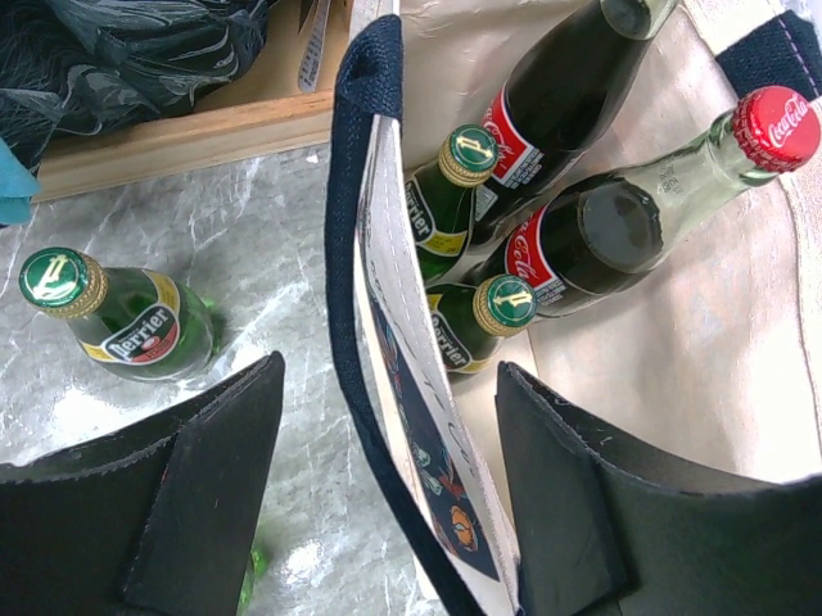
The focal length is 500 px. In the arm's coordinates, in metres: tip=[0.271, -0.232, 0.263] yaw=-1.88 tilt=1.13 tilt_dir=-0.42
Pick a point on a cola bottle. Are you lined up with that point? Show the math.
Cola bottle: at (558, 103)
Where the gripper would land, going straight down: (346, 397)
Offset right in the picture ≈ 0.089 m
Offset up in the picture ≈ 0.141 m
Picture right, in the arm's axes = (cos(yaw), sin(yaw)) = (cos(-1.88), sin(-1.88)) = (-0.304, -0.953)
Picture up, in the arm's axes = (-sin(yaw), cos(yaw)) = (0.953, -0.304)
Move = offset right · picture right + offset up · picture up = 0.089 · (-0.304, -0.953) + 0.141 · (0.953, -0.304) = (0.107, -0.128) m
New position = tip + move = (0.271, -0.232) + (0.107, -0.128) = (0.378, -0.360) m
Distance to move = √(0.107² + (-0.128)²) = 0.167 m
Lined up (within 0.02 m)? 0.167 ≥ 0.02, so no
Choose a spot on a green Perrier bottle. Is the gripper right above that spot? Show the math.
Green Perrier bottle: at (441, 193)
Where the gripper would land, going straight down: (346, 397)
Offset right in the picture ≈ 0.042 m
Offset up in the picture ≈ 0.107 m
Picture right, in the arm's axes = (cos(yaw), sin(yaw)) = (cos(-1.88), sin(-1.88)) = (-0.304, -0.953)
Picture up, in the arm's axes = (-sin(yaw), cos(yaw)) = (0.953, -0.304)
Move = offset right · picture right + offset up · picture up = 0.042 · (-0.304, -0.953) + 0.107 · (0.953, -0.304) = (0.089, -0.073) m
New position = tip + move = (0.271, -0.232) + (0.089, -0.073) = (0.360, -0.305) m
Distance to move = √(0.089² + (-0.073)²) = 0.115 m
Lined up (within 0.02 m)? 0.115 ≥ 0.02, so no
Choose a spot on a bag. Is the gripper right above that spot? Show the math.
Bag: at (663, 359)
Where the gripper would land, going straight down: (346, 397)
Offset right in the picture ≈ 0.181 m
Offset up in the picture ≈ 0.025 m
Picture right, in the arm's axes = (cos(yaw), sin(yaw)) = (cos(-1.88), sin(-1.88)) = (-0.304, -0.953)
Picture up, in the arm's axes = (-sin(yaw), cos(yaw)) = (0.953, -0.304)
Move = offset right · picture right + offset up · picture up = 0.181 · (-0.304, -0.953) + 0.025 · (0.953, -0.304) = (-0.031, -0.180) m
New position = tip + move = (0.271, -0.232) + (-0.031, -0.180) = (0.240, -0.412) m
Distance to move = √((-0.031)² + (-0.180)²) = 0.183 m
Lined up (within 0.02 m)? 0.183 ≥ 0.02, so no
